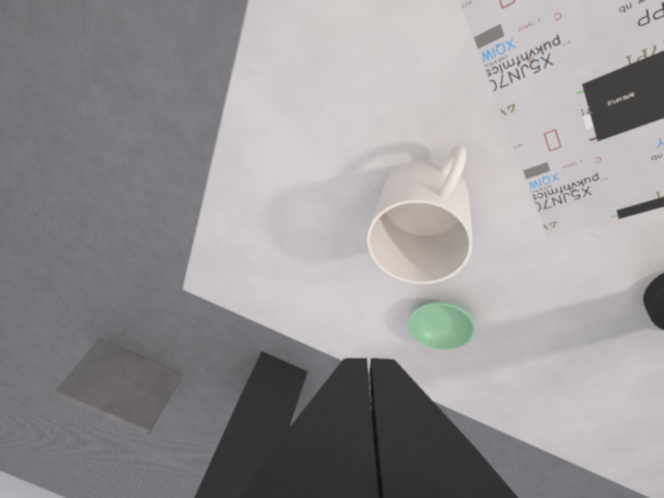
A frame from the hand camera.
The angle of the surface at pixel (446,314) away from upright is 90°.
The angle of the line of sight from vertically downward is 40°.
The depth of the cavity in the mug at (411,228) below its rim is 7.6 cm.
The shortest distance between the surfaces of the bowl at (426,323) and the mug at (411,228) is 8.5 cm.
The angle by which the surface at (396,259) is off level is 89°.
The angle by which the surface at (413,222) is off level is 0°.
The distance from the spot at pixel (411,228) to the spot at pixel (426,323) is 15.0 cm.
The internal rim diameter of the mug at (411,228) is 9.1 cm.
